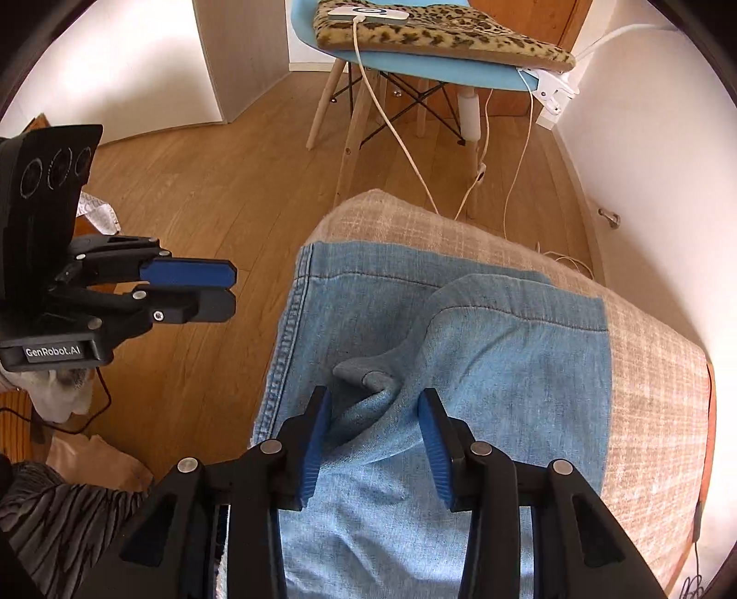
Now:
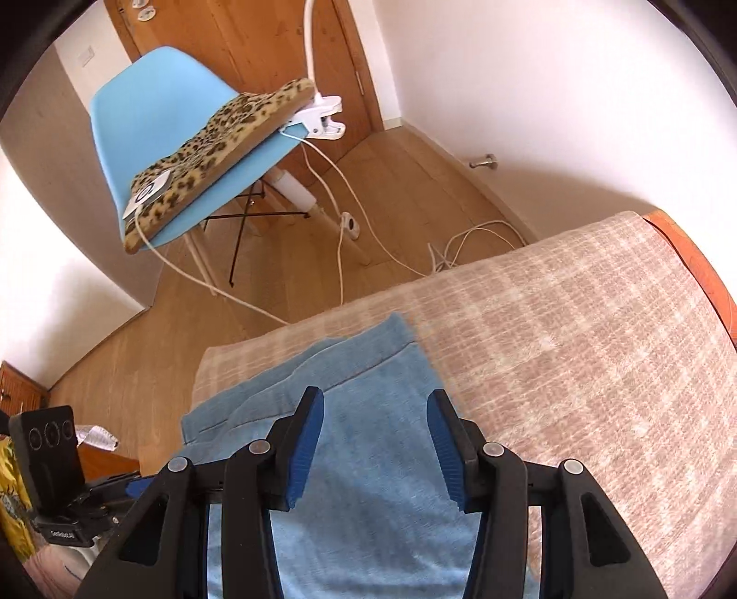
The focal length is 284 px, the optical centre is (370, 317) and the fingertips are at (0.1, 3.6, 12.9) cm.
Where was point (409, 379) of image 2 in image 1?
[597, 358]
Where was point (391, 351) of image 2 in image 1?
[594, 326]
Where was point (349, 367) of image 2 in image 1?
[563, 315]
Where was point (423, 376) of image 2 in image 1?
[603, 362]
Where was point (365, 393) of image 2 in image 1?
[572, 347]
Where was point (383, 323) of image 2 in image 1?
[591, 298]
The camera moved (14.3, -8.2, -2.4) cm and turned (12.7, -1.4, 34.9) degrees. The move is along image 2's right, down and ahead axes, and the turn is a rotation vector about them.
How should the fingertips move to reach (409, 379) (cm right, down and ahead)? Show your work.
In image 1: (597, 358)
Lens distortion: too large to triangulate
Estimated depth ≈ 18.5 cm
Right of the camera ≈ 2.6 cm
Down from the camera ≈ 4.2 cm
From the fingertips = (right, down, depth) - fingertips = (2.6, 4.2, 18.5) - (0.1, 3.6, 12.9) = (2.5, 0.6, 5.6) cm
Between the fingers? no
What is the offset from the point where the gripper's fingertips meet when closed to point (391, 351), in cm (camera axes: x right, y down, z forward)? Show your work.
In image 1: (594, 326)
Lens distortion: too large to triangulate
Estimated depth ≈ 20.1 cm
Right of the camera = (x - centre x) × depth / focal length = (391 - 370) × 20.1 / 284 = 1.5 cm
Down from the camera = (y - centre y) × depth / focal length = (351 - 317) × 20.1 / 284 = 2.4 cm
From the fingertips = (right, down, depth) - fingertips = (1.5, 2.4, 20.1) - (0.1, 3.6, 12.9) = (1.4, -1.2, 7.2) cm
Between the fingers? no
